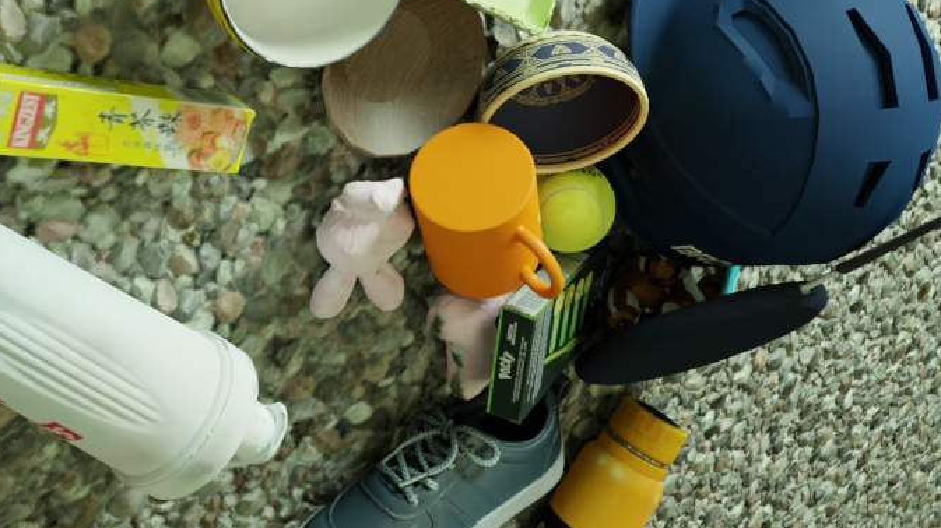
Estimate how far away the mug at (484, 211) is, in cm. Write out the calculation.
Edges: (458, 124), (500, 296)
Real span ≈ 11.2 cm
Span in pixels = √((500 − 458)² + (296 − 124)²) = 177 px
Focal length ≈ 1280 px
Distance from the camera = focal length × real span ÷ span in pixels = 1280 × 11.2 ÷ 177 = 81.0 cm
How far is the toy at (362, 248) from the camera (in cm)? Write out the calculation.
Edges: (381, 180), (382, 311)
Real span ≈ 8.3 cm
Span in pixels = √((382 − 381)² + (311 − 180)²) = 131 px
Distance from the camera = focal length × real span ÷ span in pixels = 1280 × 8.3 ÷ 131 = 81.1 cm
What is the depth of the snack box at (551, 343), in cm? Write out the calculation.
Edges: (598, 246), (515, 424)
Real span ≈ 14.0 cm
Span in pixels = √((598 − 515)² + (424 − 246)²) = 196 px
Distance from the camera = focal length × real span ÷ span in pixels = 1280 × 14.0 ÷ 196 = 91.4 cm
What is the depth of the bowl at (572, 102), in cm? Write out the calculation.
Edges: (476, 102), (649, 102)
Real span ≈ 11.5 cm
Span in pixels = 649 − 476 = 173 px
Distance from the camera = focal length × real span ÷ span in pixels = 1280 × 11.5 ÷ 173 = 85.1 cm
